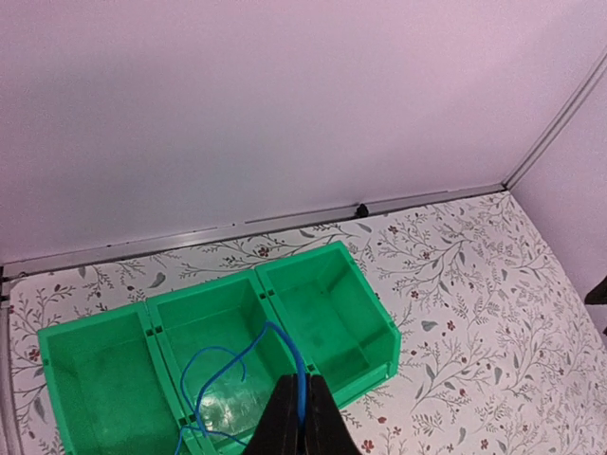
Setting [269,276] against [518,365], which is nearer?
[269,276]

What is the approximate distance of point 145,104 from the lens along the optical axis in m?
0.271

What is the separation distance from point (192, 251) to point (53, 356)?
0.231 metres

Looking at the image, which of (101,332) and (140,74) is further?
(101,332)

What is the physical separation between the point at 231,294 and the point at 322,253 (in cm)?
11.7

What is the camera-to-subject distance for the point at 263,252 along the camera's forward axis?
453 millimetres

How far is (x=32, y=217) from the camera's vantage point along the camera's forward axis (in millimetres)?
303

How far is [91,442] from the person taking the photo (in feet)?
0.741

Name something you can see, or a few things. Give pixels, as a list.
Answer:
- thin blue cable (287,343)

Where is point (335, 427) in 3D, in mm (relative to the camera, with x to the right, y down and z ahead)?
(8, 47, 64)

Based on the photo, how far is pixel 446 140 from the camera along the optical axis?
0.531 meters

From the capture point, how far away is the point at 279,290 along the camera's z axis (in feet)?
1.351

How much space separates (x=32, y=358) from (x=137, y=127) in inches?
11.76

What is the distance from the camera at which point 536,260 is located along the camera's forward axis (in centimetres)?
63.5

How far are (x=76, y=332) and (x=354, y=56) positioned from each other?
406mm

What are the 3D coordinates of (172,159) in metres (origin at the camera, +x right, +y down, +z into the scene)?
(-0.144, -0.072, 0.341)

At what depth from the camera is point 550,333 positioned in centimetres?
50.8

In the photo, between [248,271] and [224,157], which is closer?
[248,271]
